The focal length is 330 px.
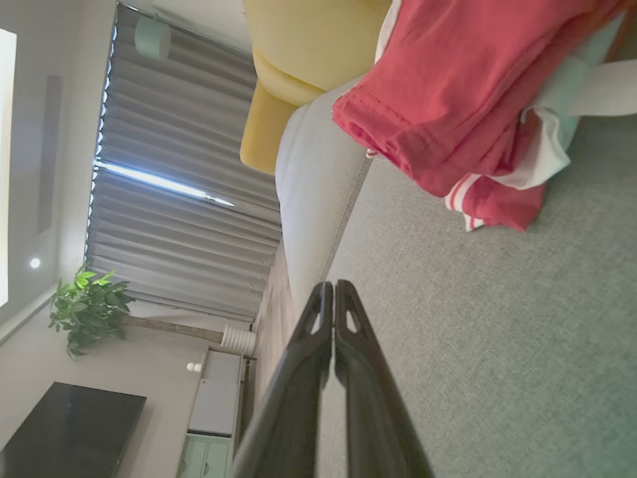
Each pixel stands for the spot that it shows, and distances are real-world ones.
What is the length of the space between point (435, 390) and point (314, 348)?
12.8 cm

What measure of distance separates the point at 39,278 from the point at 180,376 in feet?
6.142

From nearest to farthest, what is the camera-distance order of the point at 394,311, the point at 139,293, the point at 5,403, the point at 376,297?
the point at 394,311
the point at 376,297
the point at 5,403
the point at 139,293

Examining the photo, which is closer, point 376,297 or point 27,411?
point 376,297

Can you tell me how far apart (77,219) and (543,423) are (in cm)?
433.5

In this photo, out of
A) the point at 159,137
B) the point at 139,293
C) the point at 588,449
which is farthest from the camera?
the point at 139,293

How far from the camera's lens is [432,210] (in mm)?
224

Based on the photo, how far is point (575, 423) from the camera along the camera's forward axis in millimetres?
106

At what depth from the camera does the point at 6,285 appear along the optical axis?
113.51 inches

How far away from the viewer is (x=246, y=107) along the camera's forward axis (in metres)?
3.425

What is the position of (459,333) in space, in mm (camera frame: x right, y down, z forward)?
(74, 50, 166)

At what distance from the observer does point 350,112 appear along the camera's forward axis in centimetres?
18.4

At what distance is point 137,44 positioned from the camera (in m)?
2.727

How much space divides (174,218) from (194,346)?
1417 mm

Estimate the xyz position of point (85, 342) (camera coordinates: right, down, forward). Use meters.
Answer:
(-2.171, 0.969, 3.017)

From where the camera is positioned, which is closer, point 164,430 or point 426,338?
point 426,338

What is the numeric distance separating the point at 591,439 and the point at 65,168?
4.270 metres

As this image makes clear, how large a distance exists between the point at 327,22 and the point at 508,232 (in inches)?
23.85

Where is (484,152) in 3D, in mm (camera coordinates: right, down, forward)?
(71, -37, 140)

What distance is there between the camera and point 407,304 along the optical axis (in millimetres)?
215

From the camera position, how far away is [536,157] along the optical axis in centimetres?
13.3

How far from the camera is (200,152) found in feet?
11.528

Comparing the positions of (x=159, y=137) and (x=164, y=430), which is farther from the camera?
(x=159, y=137)
